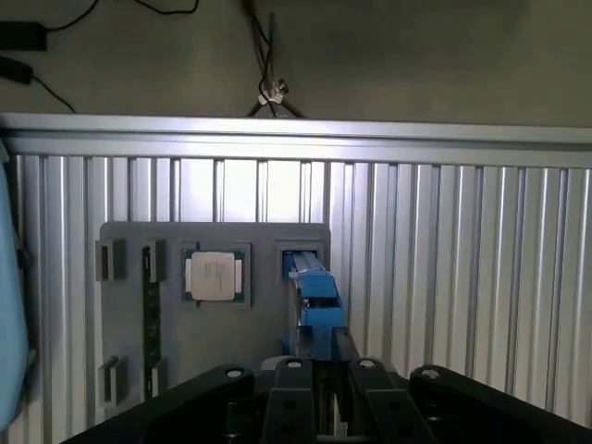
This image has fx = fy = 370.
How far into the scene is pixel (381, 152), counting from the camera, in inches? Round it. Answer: 13 in.
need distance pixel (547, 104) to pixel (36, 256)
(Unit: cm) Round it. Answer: 142 cm.
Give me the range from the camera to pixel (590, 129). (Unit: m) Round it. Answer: 0.33 m.
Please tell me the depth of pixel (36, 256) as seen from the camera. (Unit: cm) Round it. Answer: 33 cm.
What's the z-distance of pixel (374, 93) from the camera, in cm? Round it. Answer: 116 cm.
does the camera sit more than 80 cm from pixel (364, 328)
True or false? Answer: False.
